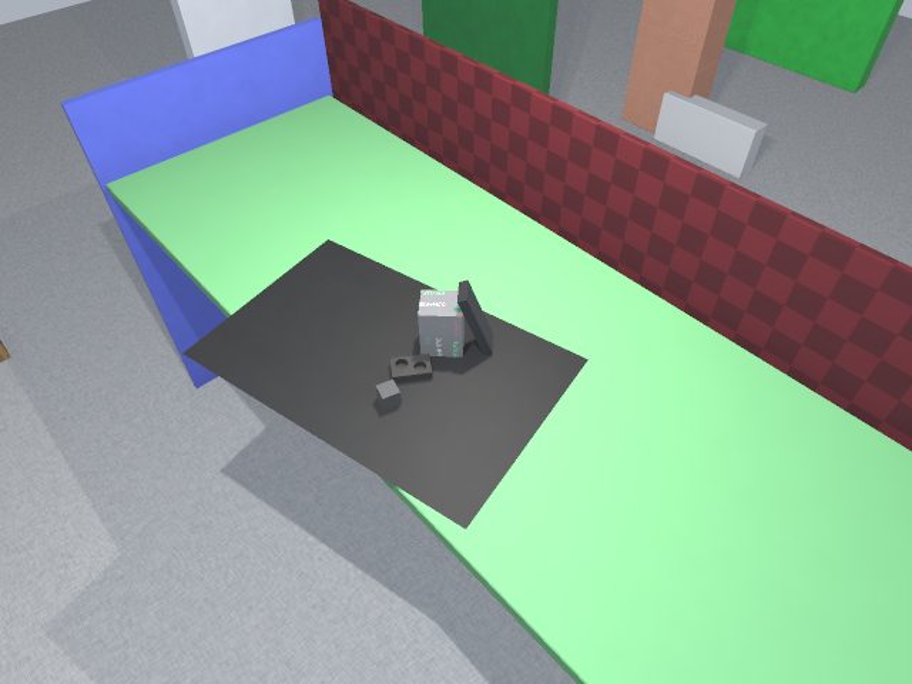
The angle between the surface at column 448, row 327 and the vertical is 0°.
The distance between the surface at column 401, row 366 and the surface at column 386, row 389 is 8.0 cm.
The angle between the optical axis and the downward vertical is 43°.
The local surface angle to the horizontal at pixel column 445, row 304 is 0°.
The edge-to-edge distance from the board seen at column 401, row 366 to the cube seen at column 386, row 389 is 1.6 cm.
